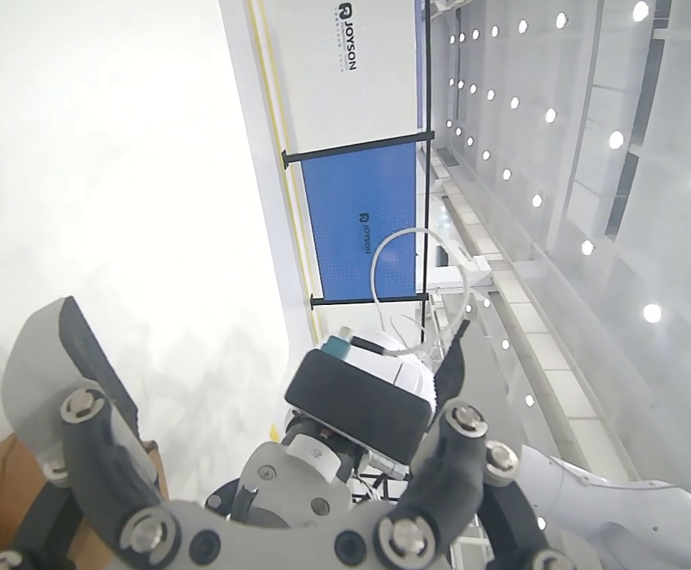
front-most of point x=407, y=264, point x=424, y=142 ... Point x=424, y=142.
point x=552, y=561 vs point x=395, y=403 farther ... Point x=395, y=403.
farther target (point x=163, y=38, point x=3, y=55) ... Point x=163, y=38.
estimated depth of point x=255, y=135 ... 225 centimetres.
